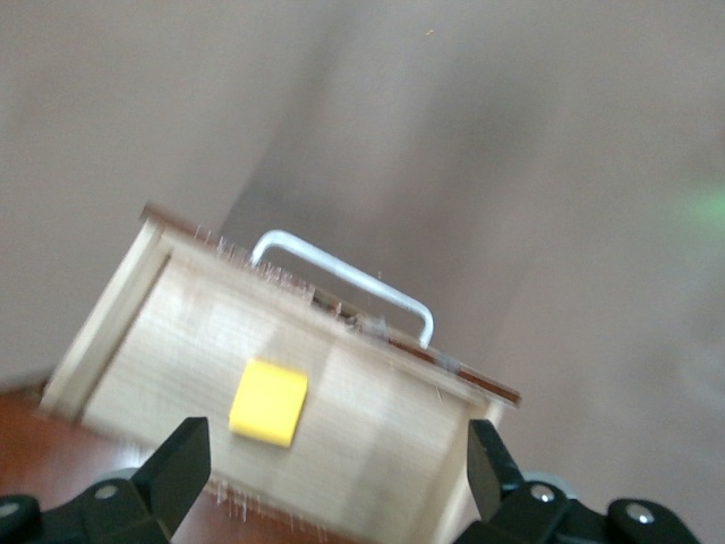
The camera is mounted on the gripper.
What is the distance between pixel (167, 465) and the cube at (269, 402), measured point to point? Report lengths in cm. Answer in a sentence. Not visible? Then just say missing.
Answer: distance from pixel (167, 465) to the cube at (269, 402) is roughly 22.8 cm
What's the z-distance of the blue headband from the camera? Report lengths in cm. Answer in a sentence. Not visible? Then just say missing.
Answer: missing
